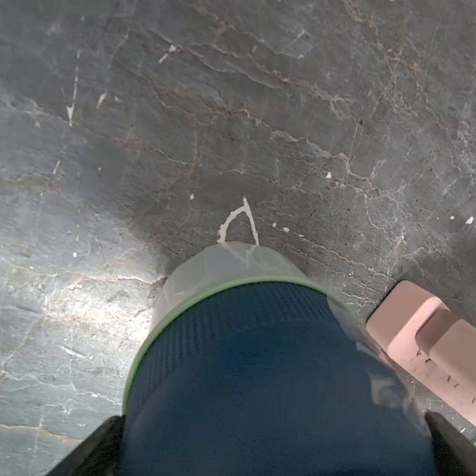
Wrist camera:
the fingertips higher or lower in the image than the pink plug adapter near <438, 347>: lower
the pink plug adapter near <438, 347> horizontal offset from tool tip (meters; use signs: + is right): 0.09
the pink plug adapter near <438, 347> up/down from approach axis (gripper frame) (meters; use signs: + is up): -0.03
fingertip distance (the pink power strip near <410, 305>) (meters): 0.12
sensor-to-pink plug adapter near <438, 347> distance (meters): 0.17
